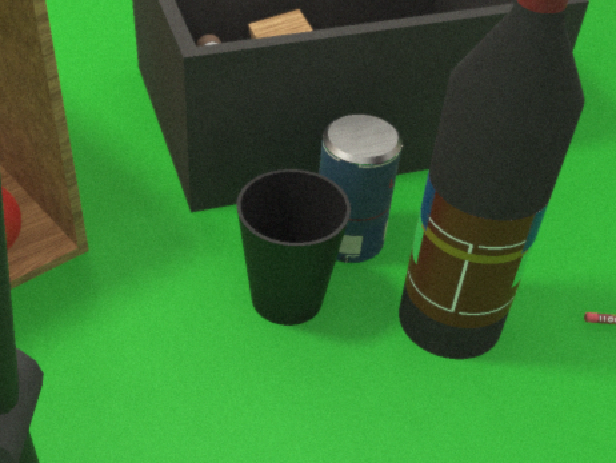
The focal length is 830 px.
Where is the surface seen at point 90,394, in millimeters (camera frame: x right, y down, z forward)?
(-170, 127, 639)

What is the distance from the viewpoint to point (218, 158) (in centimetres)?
76.4

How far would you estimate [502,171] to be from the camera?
1.819 feet

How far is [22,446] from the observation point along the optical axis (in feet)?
1.43

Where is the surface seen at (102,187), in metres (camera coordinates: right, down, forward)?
(-0.203, -0.043, 0.816)

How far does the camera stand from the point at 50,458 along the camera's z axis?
596 millimetres

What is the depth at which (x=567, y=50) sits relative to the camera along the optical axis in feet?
1.73

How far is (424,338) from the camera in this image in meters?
0.69

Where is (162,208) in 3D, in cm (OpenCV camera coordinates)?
(-14.1, -2.2, 79.9)

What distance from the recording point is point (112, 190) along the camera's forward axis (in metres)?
0.81

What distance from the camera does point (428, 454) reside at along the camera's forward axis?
0.62 meters

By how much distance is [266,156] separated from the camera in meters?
0.78
